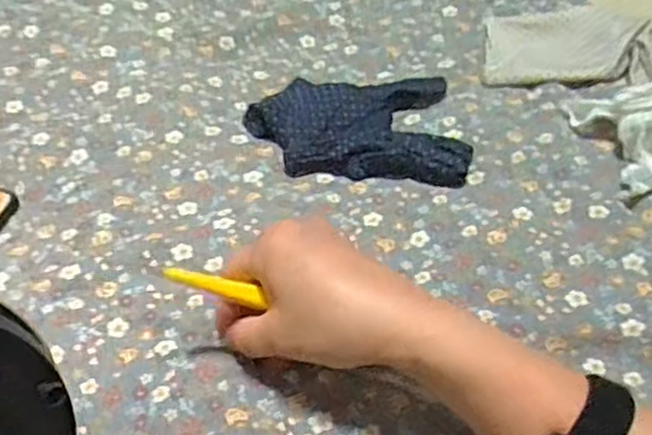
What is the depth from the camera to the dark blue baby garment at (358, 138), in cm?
49.4
